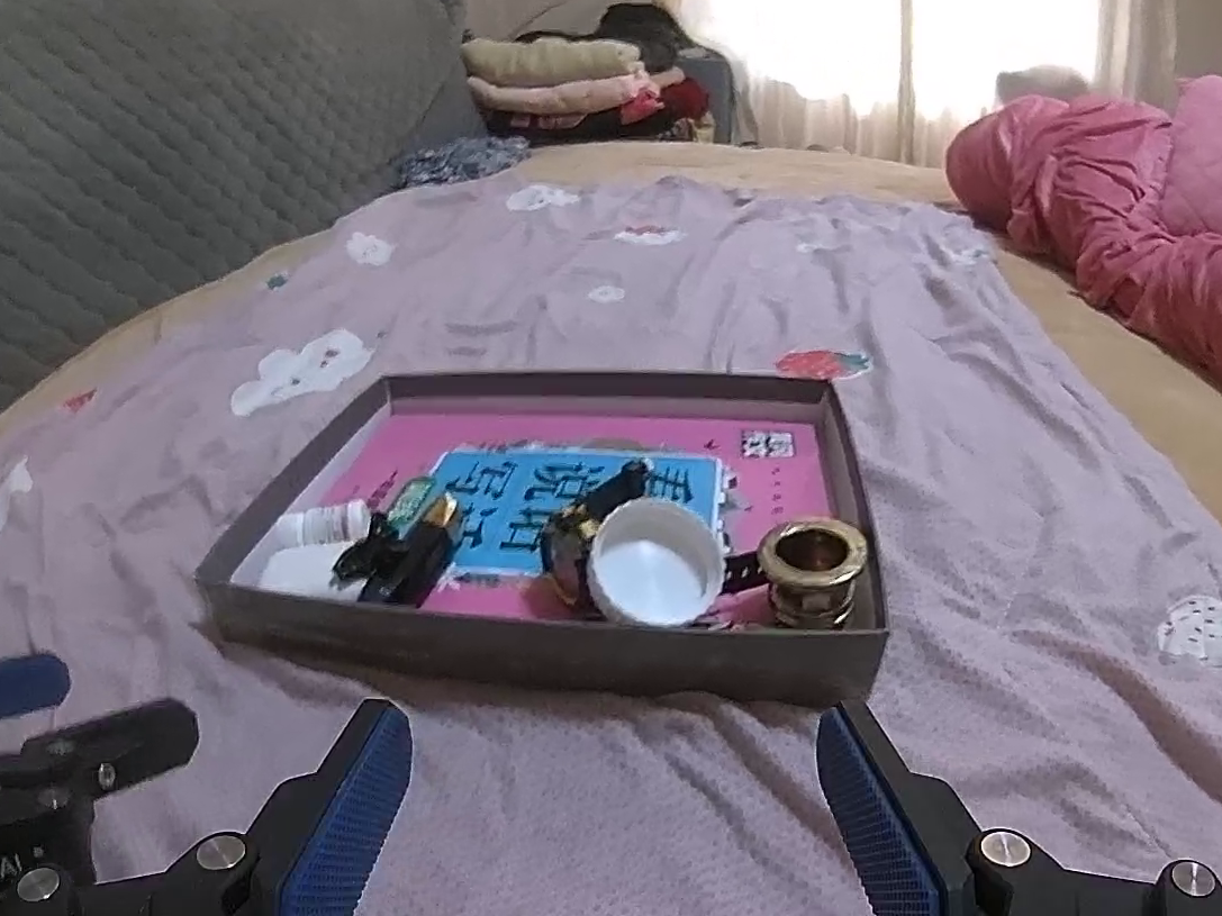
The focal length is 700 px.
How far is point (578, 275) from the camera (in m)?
0.69
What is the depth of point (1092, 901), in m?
0.06
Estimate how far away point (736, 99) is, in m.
2.43
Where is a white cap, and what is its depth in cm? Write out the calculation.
Position in the image: (653, 563)
Edge pixels: (589, 553), (722, 572)
Size in the image = sqrt((722 - 589)**2 + (572 - 553)**2) = 134 px
Physical size ~ 5.1 cm
Distance = focal length * physical size / size in the image = 700 * 5.1 / 134 = 26.6 cm
